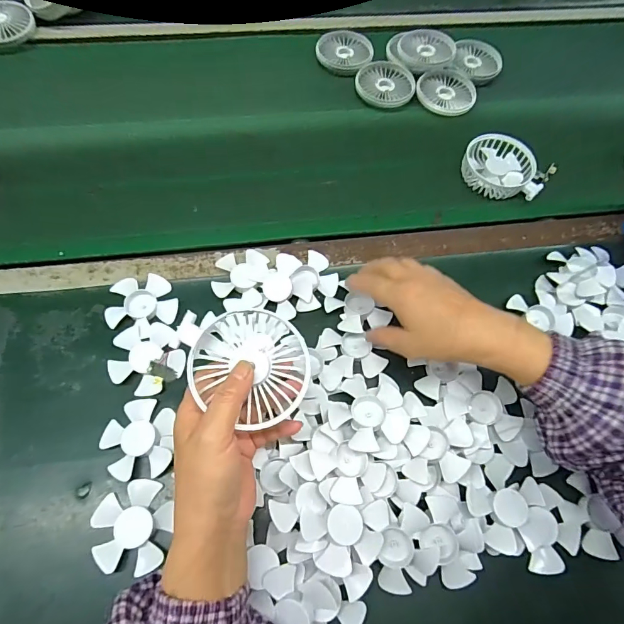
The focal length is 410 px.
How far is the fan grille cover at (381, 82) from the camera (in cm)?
63.6
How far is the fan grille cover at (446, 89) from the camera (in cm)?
62.7
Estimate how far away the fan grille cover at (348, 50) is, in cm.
65.8
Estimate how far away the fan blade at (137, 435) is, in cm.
38.4
